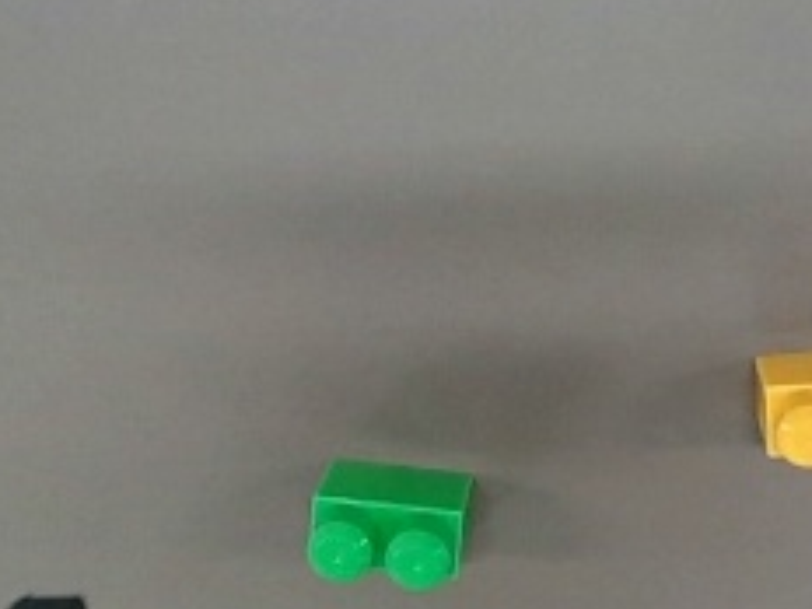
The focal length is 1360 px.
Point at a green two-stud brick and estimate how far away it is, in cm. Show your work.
Position in the image: (379, 516)
Edges: (311, 515), (464, 535)
Apparent size = sqrt((464 - 311)^2 + (535 - 515)^2) = 154 px
Physical size: about 6.3 cm
Depth = focal length * physical size / apparent size = 1360 * 6.3 / 154 = 55.6 cm
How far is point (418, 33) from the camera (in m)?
0.56
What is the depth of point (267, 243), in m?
0.58
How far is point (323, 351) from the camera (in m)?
0.58
